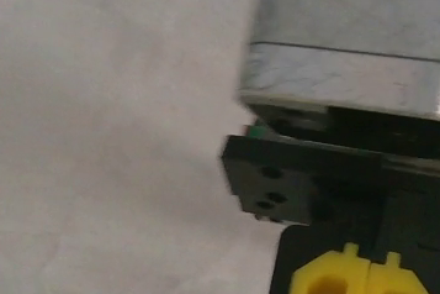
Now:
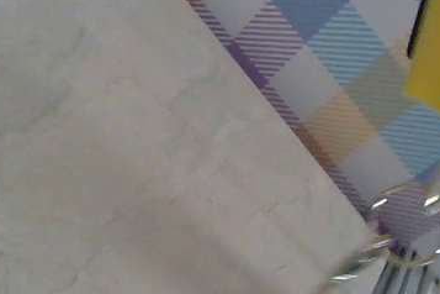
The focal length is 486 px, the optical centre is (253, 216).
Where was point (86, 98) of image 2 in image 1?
[5, 27]
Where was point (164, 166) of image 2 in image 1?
[116, 84]
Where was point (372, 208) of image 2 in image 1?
hidden
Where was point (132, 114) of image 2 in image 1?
[63, 30]
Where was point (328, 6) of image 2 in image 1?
out of view
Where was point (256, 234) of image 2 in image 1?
[232, 130]
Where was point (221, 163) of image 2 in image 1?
[177, 58]
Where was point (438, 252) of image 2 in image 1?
hidden
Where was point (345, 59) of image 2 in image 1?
out of view
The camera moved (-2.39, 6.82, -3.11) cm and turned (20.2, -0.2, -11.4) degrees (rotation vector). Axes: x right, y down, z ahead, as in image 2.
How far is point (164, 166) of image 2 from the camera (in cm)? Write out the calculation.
In image 1: (116, 84)
Lens distortion: small
Without the rotation = (116, 84) rotated by (-20.2, 0.2, 11.4) degrees = (134, 234)
Parallax in y = 234 - 166 = 68 px
Pixels from centre = 234 - 216 = 18 px
Depth = (focal length * move down - pixels from centre * move ahead) / parallax = (486 * 6.82 - 18 * (-3.11)) / 68 = (3314.52 - (-55.98)) / 68 = 3370.5 / 68 = 49.6 cm
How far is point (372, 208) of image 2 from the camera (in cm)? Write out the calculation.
In image 1: hidden, so can't triangulate
Depth by eye ≈ 78.7 cm
